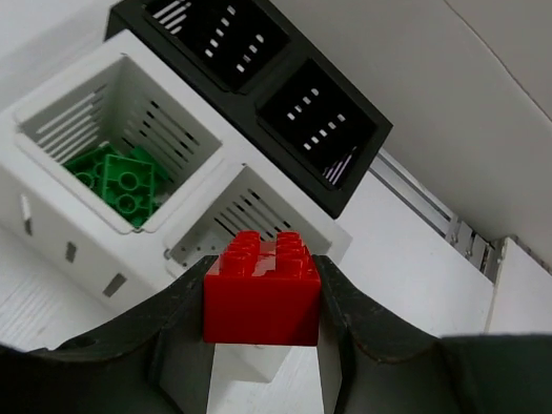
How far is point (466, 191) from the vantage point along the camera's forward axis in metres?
0.550

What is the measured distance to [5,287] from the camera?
279 mm

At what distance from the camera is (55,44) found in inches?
13.96

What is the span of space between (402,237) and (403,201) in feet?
0.203

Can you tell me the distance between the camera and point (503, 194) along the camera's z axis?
0.530m

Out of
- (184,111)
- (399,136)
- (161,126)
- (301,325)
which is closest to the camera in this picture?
(301,325)

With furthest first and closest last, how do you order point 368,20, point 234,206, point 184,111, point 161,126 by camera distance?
point 368,20 → point 234,206 → point 161,126 → point 184,111

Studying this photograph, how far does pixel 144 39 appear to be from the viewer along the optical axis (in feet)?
0.810

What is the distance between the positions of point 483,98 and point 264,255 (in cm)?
41.5

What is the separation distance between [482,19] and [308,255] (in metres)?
0.377

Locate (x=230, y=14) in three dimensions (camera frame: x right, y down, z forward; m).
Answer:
(-0.035, -0.148, 0.319)

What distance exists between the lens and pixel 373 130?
31.8 centimetres

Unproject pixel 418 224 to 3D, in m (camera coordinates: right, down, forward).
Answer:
(0.173, 0.021, 0.496)

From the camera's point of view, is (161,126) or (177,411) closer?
(177,411)

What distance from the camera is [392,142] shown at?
541 mm

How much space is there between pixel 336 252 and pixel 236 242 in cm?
12.2

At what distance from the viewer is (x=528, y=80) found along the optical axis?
42.2 cm

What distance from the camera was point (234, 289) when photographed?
0.111 metres

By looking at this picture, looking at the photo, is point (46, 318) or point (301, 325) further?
point (46, 318)

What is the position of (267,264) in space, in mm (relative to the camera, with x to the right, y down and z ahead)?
(-3, 18, 129)

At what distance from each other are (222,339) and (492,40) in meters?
0.429

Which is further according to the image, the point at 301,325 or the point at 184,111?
the point at 184,111
